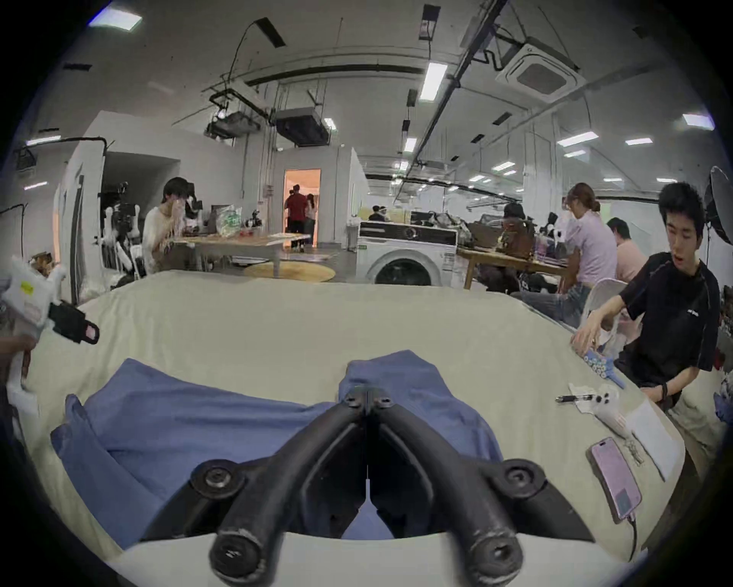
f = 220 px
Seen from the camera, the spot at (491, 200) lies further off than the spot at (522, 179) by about 4.5 ft.
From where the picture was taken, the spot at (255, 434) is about 0.7 ft away.
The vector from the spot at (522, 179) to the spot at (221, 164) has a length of 28.8 ft.
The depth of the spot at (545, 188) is 13.9 ft.
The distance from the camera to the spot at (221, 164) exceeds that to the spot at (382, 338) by 11.9 ft.
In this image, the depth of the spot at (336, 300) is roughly 2.4 ft.
